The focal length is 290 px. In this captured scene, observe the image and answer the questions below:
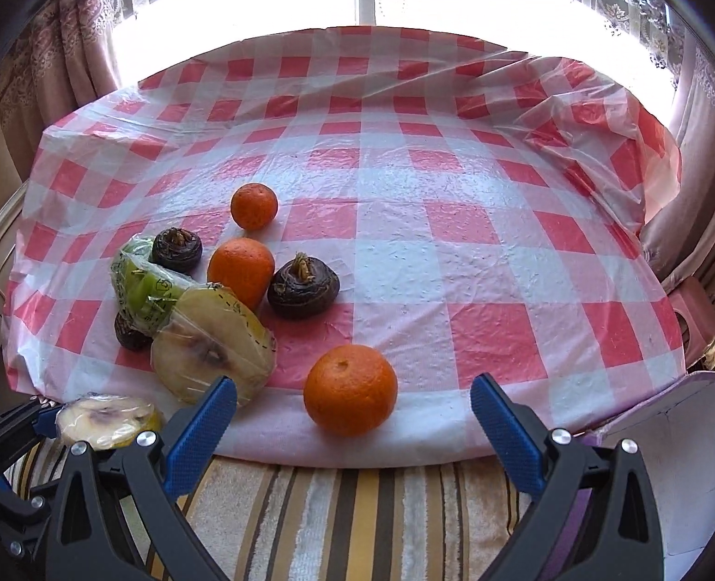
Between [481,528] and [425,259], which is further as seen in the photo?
[425,259]

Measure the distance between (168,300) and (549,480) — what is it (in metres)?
0.167

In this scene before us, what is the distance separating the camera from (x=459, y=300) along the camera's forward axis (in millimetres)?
171

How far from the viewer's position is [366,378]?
109 millimetres

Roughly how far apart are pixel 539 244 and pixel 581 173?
18.5 centimetres

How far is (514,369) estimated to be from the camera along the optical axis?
0.140 metres

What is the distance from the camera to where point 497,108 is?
36.7cm

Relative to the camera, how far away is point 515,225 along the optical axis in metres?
0.219

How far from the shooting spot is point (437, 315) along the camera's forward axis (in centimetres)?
16.5

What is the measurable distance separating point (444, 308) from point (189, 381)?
14.9cm

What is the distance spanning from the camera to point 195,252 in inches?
7.49

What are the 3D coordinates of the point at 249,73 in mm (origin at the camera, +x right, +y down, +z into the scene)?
(-212, -434, 415)

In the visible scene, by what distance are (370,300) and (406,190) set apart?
129mm

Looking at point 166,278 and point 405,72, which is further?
point 405,72

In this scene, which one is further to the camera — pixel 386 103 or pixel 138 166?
pixel 386 103

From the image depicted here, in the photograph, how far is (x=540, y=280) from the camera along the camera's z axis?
0.591 ft

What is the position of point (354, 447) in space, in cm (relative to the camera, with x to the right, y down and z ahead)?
(-0.1, 7.3, 11.9)
